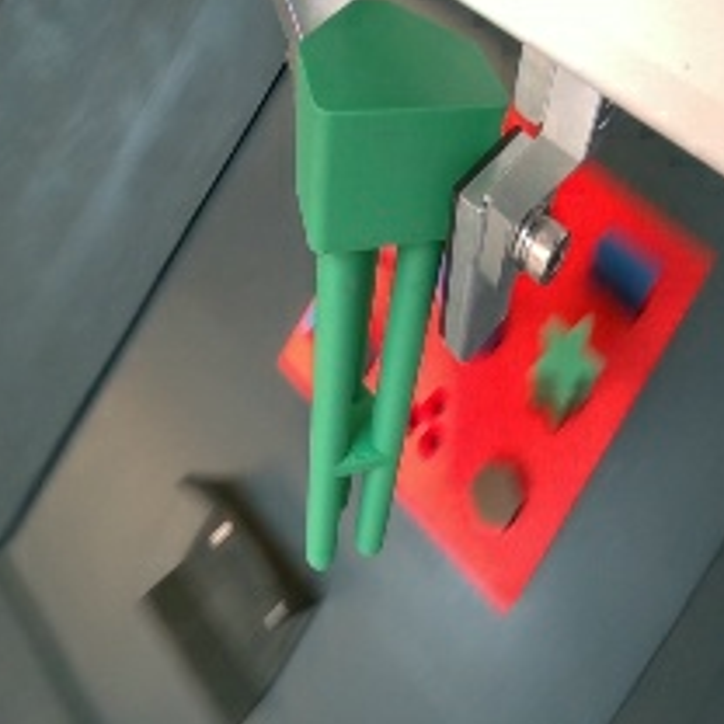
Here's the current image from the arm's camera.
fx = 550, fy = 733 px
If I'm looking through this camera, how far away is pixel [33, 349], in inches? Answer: About 21.2in from the camera.
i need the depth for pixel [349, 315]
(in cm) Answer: It's roughly 14.3cm from the lens.
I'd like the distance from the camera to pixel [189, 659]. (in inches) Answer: It's roughly 18.1in from the lens.
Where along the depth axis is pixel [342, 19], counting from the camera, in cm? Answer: Around 13.1cm.
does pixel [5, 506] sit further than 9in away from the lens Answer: Yes.
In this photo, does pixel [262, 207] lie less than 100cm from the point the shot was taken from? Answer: Yes.
